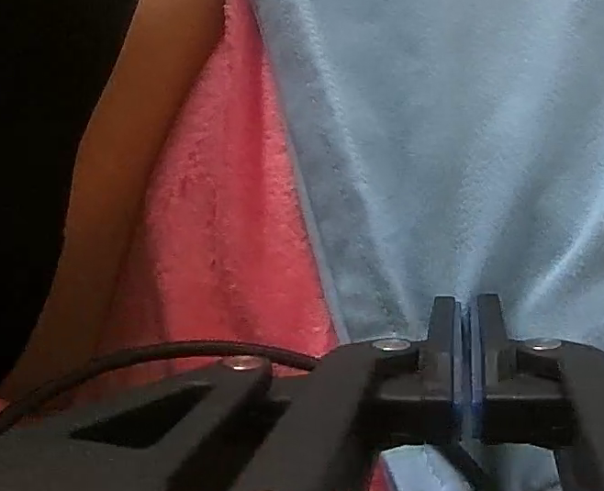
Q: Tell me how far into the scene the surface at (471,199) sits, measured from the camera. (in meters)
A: about 0.173 m
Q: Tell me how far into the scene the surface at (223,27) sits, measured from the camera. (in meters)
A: about 0.223 m
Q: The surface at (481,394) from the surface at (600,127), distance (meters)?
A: about 0.096 m
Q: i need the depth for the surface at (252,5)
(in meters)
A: about 0.217 m
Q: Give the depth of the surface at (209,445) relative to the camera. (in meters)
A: about 0.078 m
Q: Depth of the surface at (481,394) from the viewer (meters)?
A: about 0.095 m
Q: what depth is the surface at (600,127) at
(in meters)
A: about 0.160 m
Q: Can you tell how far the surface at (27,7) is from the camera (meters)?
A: about 0.174 m
